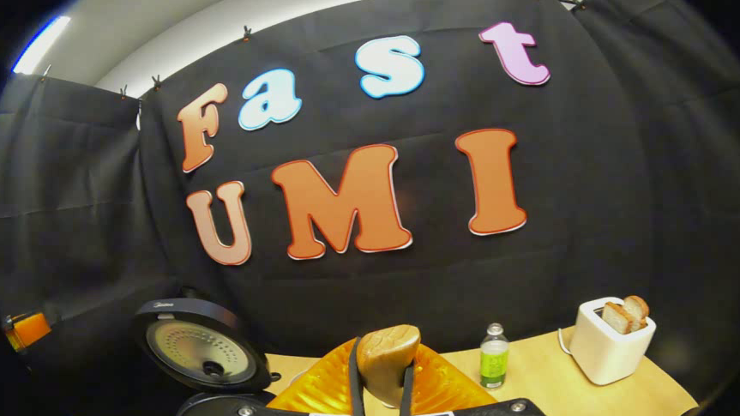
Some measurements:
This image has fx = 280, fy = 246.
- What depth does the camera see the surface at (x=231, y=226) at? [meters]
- 0.850 meters
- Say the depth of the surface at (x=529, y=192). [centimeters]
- 65.8 centimeters
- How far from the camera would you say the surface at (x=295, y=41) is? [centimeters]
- 78.1 centimeters
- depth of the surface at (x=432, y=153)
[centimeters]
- 70.7 centimeters
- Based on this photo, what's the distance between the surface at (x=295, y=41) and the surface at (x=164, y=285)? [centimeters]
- 118.1 centimeters
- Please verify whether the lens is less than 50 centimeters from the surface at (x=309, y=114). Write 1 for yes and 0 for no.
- 0
